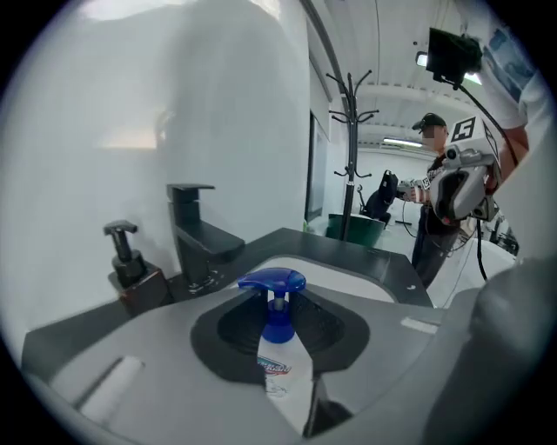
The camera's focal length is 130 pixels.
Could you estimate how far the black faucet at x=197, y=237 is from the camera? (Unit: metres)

0.137 m.

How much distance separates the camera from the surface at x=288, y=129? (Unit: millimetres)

493 mm.

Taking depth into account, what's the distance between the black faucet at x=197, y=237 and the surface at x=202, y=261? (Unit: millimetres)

88 mm.

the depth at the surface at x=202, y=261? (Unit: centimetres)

20.0 cm.

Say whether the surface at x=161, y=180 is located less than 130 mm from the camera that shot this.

No.

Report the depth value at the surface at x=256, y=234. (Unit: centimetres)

43.6 cm.

